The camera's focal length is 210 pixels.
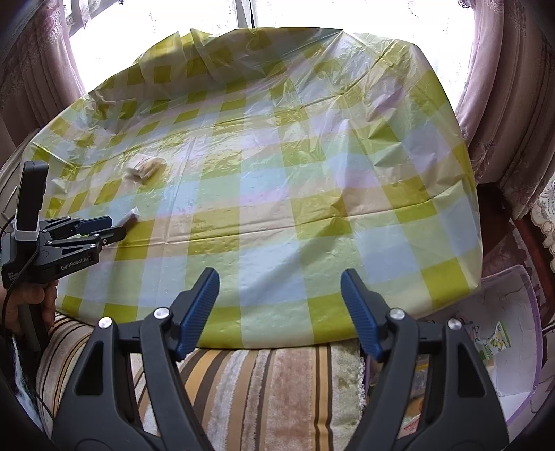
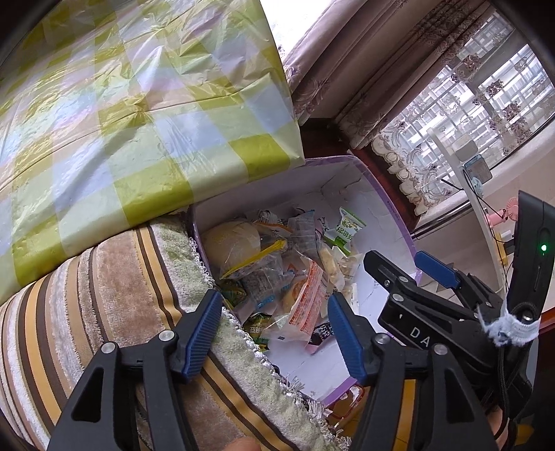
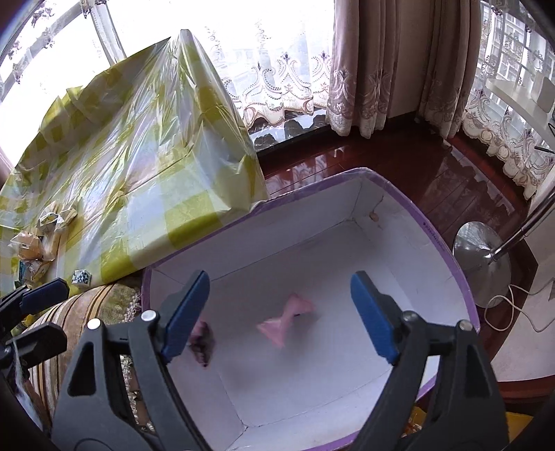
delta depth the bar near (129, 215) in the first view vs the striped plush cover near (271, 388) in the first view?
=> 124 millimetres behind.
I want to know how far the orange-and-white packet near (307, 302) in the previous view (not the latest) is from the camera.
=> I'd say 256 millimetres.
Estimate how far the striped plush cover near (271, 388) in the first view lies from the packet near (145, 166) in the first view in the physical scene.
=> Just about 333 millimetres.
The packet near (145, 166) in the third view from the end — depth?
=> It's roughly 284 millimetres from the lens.
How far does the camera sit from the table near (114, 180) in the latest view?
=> Roughly 268 millimetres from the viewpoint.
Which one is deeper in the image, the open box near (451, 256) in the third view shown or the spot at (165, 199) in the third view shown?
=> The farther one is the spot at (165, 199) in the third view shown.
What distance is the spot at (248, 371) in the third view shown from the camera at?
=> I'd say 230 millimetres.
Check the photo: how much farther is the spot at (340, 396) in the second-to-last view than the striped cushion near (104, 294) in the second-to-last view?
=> Approximately 89 millimetres.
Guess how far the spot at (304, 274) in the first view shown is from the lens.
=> About 181 millimetres.
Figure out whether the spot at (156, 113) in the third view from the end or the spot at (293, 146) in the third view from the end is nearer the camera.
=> The spot at (293, 146) in the third view from the end is closer to the camera.
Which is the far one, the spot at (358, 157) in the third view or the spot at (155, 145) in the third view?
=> Looks like the spot at (358, 157) in the third view.
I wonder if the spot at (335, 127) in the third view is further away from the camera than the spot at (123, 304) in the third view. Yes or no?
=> yes
